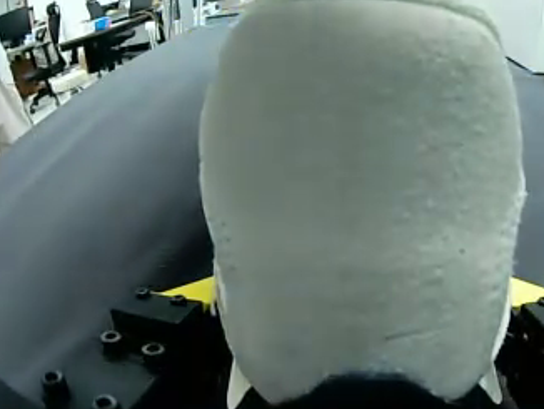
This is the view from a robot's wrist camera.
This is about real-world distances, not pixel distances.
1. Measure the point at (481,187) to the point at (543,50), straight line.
The distance is about 44.2 cm.
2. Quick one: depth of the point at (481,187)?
Roughly 5.2 cm from the viewpoint.
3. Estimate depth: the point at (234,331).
Roughly 7.3 cm.
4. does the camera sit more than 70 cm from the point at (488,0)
No.
